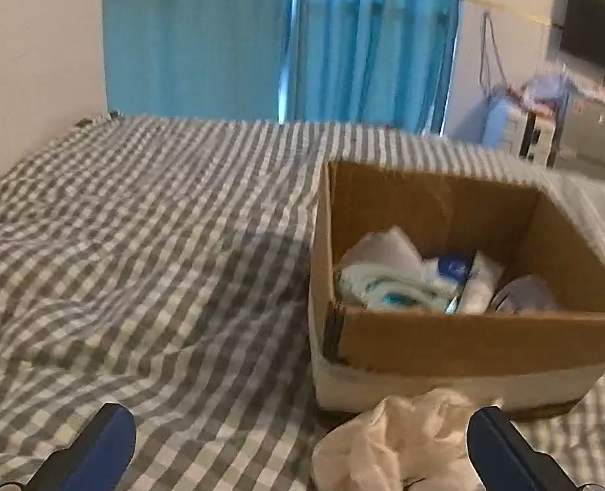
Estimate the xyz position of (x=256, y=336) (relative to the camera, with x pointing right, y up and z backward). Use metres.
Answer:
(-0.033, -0.065, -0.287)

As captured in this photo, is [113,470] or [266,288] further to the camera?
[266,288]

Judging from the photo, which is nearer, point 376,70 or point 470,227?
point 470,227

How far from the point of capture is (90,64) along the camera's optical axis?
2.094 feet

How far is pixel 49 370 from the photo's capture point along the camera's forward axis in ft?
0.749

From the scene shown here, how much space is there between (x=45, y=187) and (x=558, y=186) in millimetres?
753

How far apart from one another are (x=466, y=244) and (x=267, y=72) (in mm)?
1787

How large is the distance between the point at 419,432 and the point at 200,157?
0.485m

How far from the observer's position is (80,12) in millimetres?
565

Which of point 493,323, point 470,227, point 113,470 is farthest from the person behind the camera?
point 470,227

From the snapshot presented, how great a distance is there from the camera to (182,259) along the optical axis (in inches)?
13.99

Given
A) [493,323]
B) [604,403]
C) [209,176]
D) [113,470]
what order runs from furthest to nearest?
1. [209,176]
2. [604,403]
3. [493,323]
4. [113,470]

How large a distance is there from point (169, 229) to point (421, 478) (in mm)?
332

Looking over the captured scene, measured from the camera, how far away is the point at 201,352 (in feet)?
0.893

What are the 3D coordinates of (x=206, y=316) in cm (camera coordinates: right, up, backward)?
(-7.4, -5.4, -30.4)

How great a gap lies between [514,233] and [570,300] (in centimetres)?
10.2

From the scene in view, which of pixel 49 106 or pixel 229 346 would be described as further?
pixel 49 106

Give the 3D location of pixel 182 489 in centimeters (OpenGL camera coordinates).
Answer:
(-6.3, -12.4, -17.5)

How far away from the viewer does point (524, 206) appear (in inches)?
13.74

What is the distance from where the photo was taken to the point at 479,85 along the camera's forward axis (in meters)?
1.968

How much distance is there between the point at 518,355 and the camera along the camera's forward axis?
0.657 ft

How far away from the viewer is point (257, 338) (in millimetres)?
286

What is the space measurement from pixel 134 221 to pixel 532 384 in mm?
398
